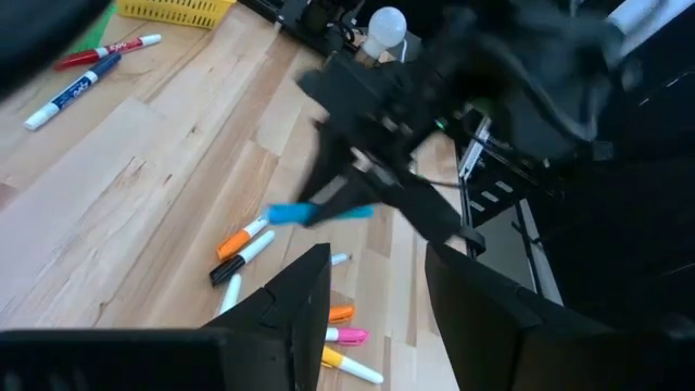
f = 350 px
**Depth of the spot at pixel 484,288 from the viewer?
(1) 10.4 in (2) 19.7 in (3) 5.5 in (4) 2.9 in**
(4)

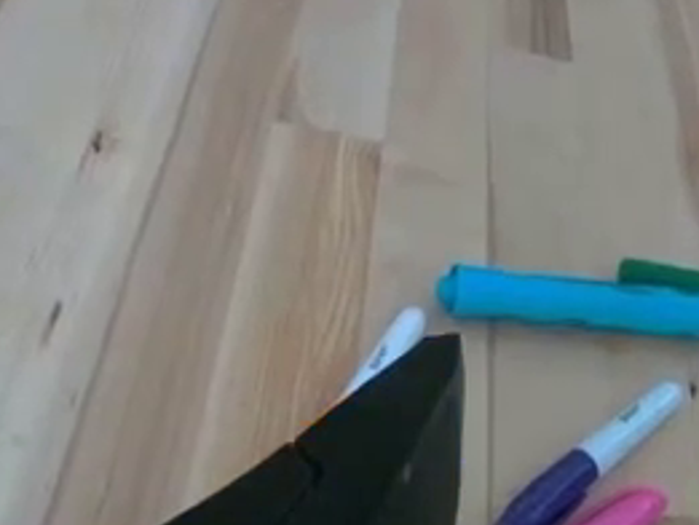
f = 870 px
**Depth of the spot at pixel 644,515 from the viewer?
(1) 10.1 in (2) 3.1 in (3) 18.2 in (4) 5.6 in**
(1)

